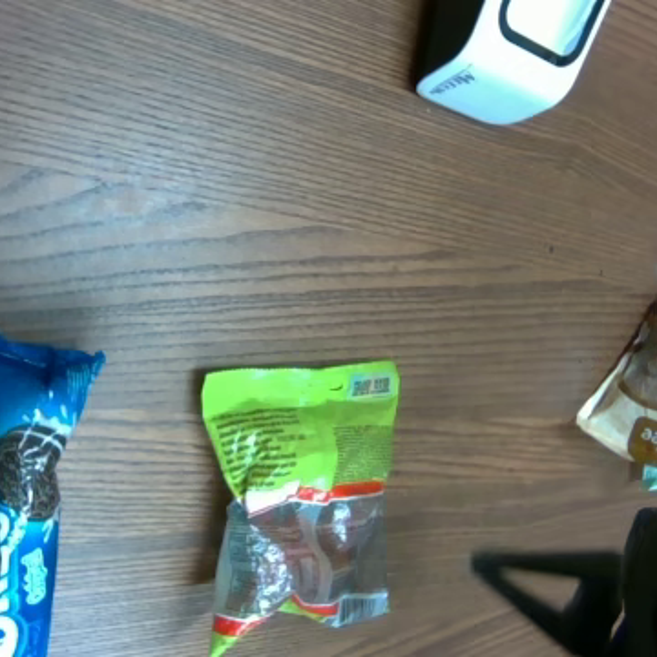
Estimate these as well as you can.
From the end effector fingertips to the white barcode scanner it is 33.6 centimeters.
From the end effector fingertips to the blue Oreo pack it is 21.5 centimeters.
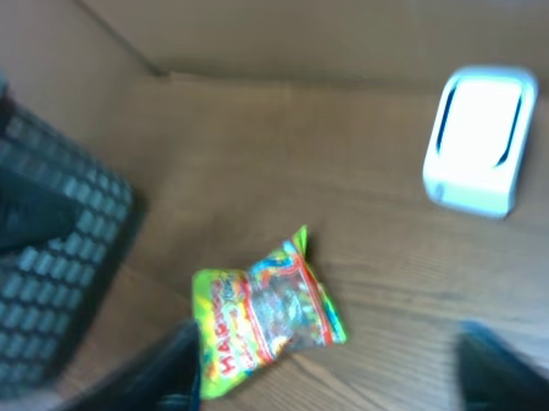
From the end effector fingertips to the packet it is 38.0 centimeters.
